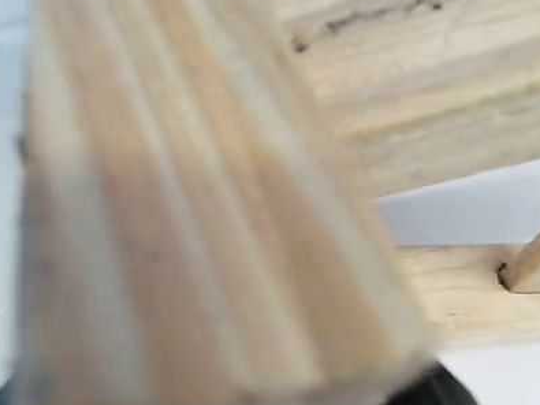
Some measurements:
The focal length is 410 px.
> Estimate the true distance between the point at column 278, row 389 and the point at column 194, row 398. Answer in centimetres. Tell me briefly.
Close to 1.2 cm.
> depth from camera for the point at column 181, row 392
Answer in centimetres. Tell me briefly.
Close to 5.9 cm.
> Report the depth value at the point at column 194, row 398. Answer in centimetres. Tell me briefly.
5.9 cm from the camera.
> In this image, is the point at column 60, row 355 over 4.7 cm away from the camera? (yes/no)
Yes.
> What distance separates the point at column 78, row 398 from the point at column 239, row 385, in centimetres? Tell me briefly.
The distance is about 2.4 cm.
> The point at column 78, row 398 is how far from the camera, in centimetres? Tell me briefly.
I'd estimate 5.8 cm.
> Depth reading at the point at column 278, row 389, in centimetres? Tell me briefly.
The depth is 6.0 cm.
